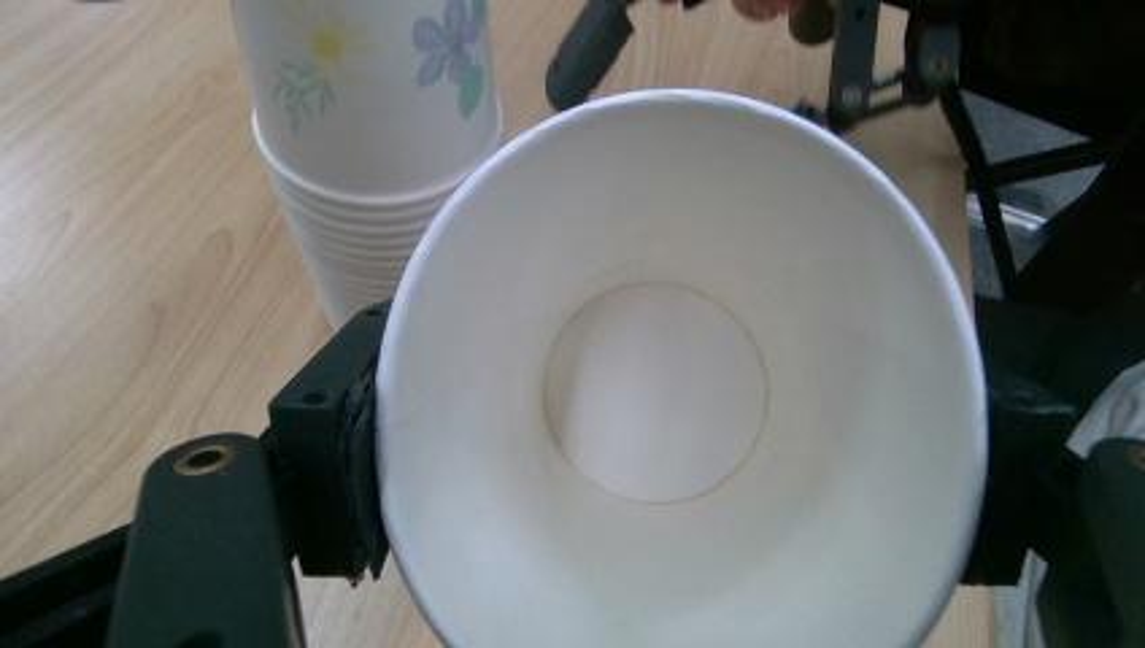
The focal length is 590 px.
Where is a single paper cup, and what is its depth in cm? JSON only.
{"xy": [684, 392], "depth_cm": 11.4}
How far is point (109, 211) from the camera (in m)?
0.256
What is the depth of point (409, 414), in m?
0.078
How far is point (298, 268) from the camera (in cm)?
25.5
